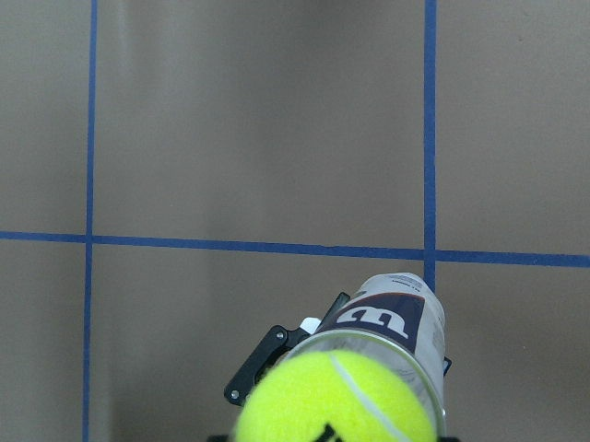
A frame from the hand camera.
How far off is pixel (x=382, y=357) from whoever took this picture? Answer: About 15.2 cm
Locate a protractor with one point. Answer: I don't see any protractor in this image.
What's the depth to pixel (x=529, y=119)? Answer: About 35.9 cm
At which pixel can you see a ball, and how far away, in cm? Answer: (x=336, y=401), 12.1 cm
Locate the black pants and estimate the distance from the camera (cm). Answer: I can't find the black pants in this picture.
